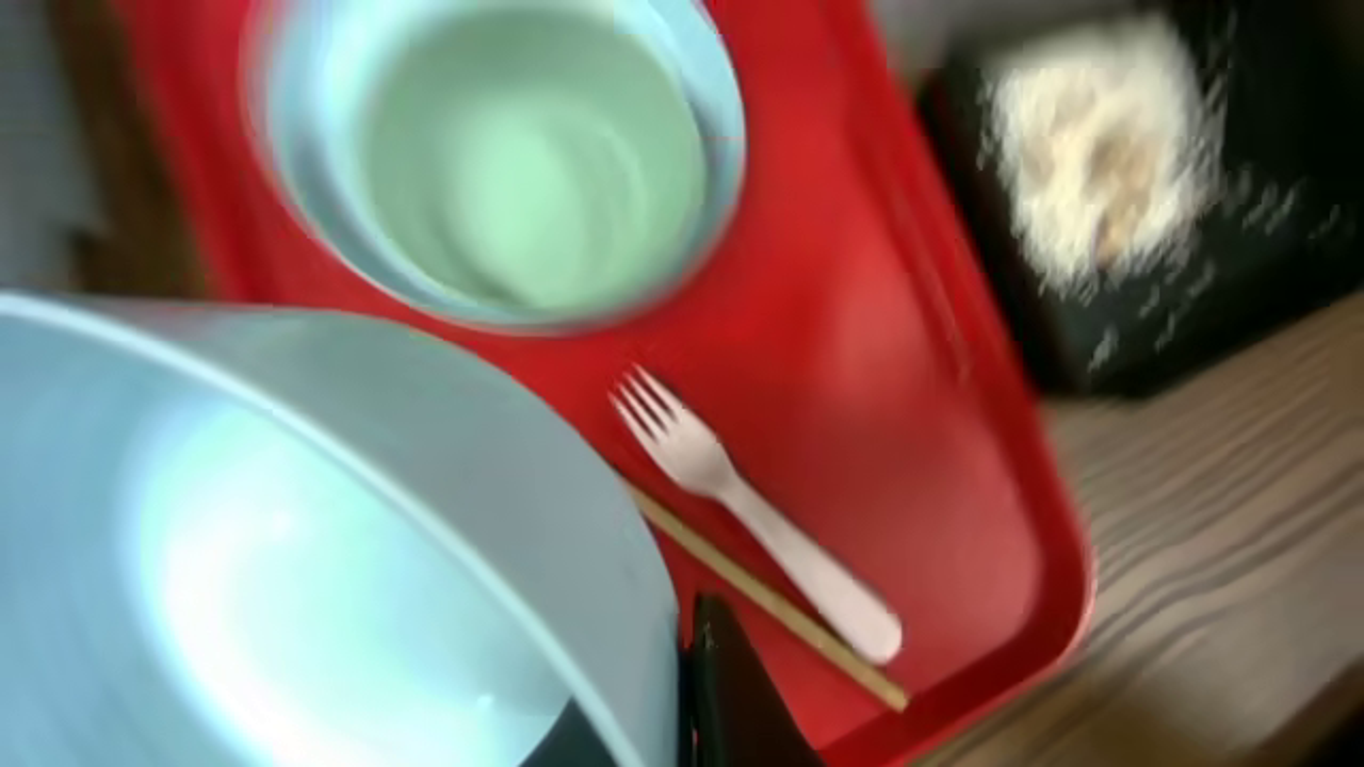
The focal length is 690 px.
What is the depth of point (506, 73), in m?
0.285
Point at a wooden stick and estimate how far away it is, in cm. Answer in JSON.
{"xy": [697, 546], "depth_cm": 27.4}
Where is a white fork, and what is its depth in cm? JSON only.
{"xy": [674, 435], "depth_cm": 27.7}
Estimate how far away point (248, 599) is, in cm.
11.2
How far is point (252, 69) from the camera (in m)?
0.264
